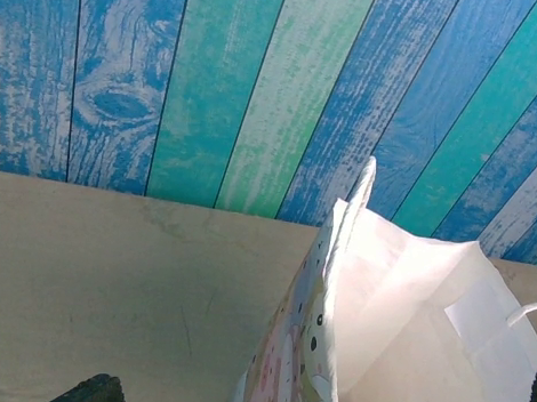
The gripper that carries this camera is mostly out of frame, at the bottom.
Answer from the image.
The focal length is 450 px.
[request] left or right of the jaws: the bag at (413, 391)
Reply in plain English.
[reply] Right.
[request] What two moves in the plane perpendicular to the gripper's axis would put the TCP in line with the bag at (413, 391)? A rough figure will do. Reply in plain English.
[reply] Shift 69 mm to the right and 191 mm down.
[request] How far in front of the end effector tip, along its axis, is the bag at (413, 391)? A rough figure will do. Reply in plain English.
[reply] 189 mm or so.
